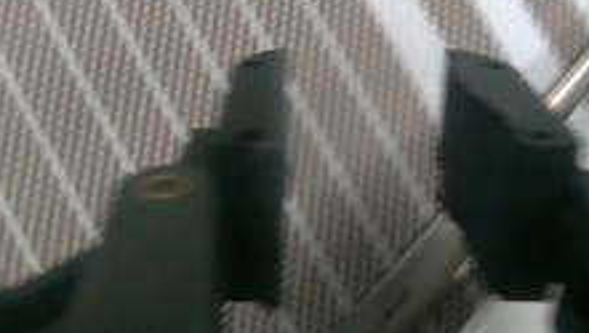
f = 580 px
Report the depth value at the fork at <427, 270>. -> Depth: 0.120 m.
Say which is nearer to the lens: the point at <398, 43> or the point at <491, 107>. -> Should be the point at <491, 107>.
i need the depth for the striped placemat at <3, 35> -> Estimated at 0.119 m.
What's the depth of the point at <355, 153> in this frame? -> Roughly 0.122 m.
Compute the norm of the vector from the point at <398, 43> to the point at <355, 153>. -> approx 0.026 m
